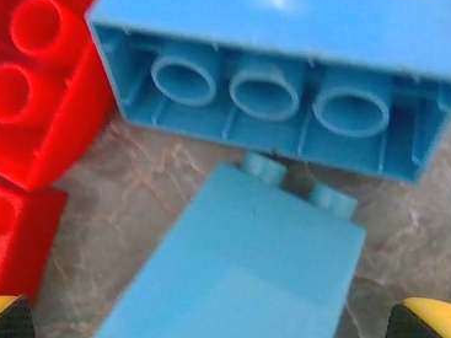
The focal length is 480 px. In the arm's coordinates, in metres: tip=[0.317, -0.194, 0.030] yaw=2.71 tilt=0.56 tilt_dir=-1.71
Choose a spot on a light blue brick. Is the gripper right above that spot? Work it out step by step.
Light blue brick: pixel (229, 321)
Spot straight below the gripper: (210, 321)
Error right in the image ≈ 0.007 m
Error up in the image ≈ 0.006 m
Image right, in the arm's axes = (cos(yaw), sin(yaw)) = (cos(2.71), sin(2.71)) = (-0.908, 0.418)
Image up, in the arm's axes = (-sin(yaw), cos(yaw)) = (-0.418, -0.908)
Move = error right × image right + error up × image up = 0.007 × (-0.908, 0.418) + 0.006 × (-0.418, -0.908) = (-0.009, -0.003) m
Target = tip + move = (0.317, -0.194) + (-0.009, -0.003) = (0.308, -0.197) m
Length of the move = √((-0.009)² + (-0.003)²) = 0.009 m
Lined up (within 0.02 m)? 0.009 < 0.02, so yes
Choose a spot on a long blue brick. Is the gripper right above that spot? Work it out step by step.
Long blue brick: pixel (291, 69)
Spot straight below the gripper: (210, 321)
Error right in the image ≈ 0.017 m
Error up in the image ≈ 0.046 m
Image right, in the arm's axes = (cos(yaw), sin(yaw)) = (cos(2.71), sin(2.71)) = (-0.908, 0.418)
Image up, in the arm's axes = (-sin(yaw), cos(yaw)) = (-0.418, -0.908)
Move = error right × image right + error up × image up = 0.017 × (-0.908, 0.418) + 0.046 × (-0.418, -0.908) = (-0.035, -0.035) m
Target = tip + move = (0.317, -0.194) + (-0.035, -0.035) = (0.282, -0.229) m
Length of the move = √((-0.035)² + (-0.035)²) = 0.049 m
Lined up (within 0.02 m)? 0.049 ≥ 0.02, so no
